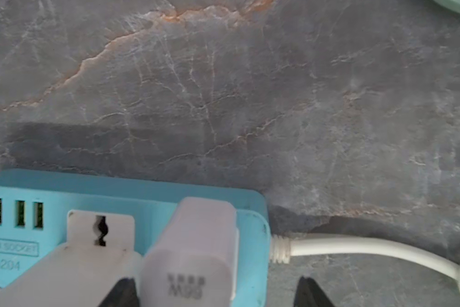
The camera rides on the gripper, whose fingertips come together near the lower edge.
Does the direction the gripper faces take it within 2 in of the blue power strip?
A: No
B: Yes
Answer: A
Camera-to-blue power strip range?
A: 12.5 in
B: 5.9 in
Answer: B
